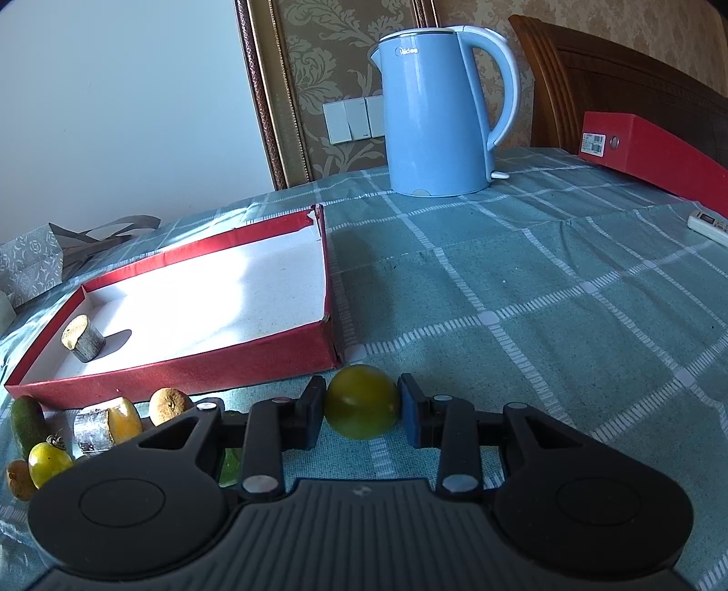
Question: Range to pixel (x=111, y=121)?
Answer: 21.9 inches.

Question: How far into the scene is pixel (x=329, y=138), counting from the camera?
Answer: 25.5 inches.

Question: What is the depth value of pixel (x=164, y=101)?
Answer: 22.2 inches.

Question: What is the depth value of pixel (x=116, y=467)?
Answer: 2.0 inches.

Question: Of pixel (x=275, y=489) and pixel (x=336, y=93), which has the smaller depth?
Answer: Pixel (x=275, y=489).

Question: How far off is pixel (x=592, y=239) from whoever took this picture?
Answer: 10.6 inches.

